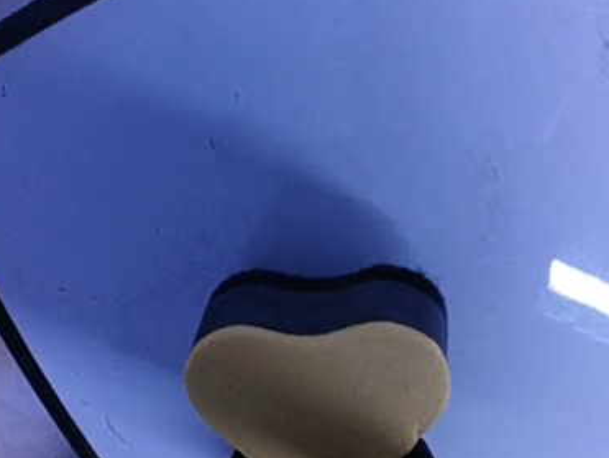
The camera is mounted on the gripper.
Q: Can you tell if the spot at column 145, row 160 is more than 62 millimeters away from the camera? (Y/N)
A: Y.
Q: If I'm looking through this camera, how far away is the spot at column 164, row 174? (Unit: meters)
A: 0.091 meters.
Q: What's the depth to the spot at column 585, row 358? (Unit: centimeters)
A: 9.5 centimeters.
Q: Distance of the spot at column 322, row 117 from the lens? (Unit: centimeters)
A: 8.3 centimeters.
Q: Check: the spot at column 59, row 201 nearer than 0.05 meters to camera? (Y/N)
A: N.
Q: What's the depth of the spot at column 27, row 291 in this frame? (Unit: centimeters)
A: 10.9 centimeters.
